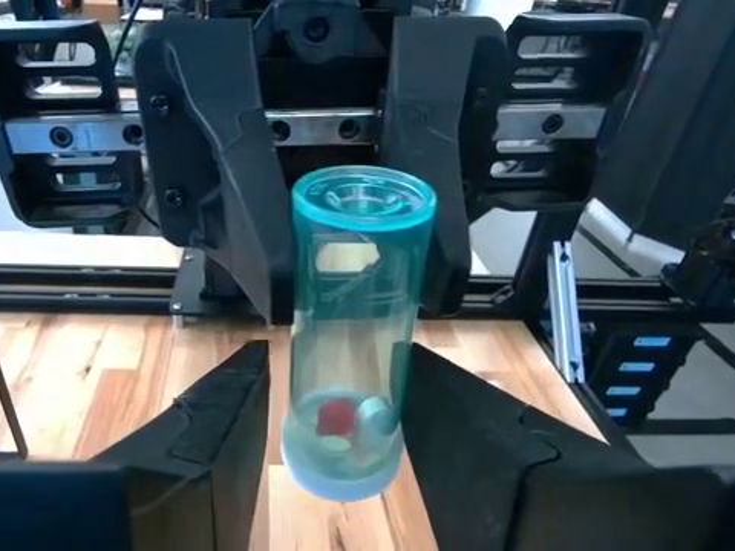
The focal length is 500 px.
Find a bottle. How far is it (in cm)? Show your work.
Pixel: (362, 389)
Endpoints: (350, 501), (365, 166)
Size in the image = √((365 - 350)² + (501 - 166)²) = 335 px
Actual size ≈ 6.7 cm
Depth = focal length · actual size / size in the image = 500 · 6.7 / 335 = 10.0 cm
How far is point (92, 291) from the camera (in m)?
0.581
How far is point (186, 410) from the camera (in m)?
0.072
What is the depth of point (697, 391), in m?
1.724
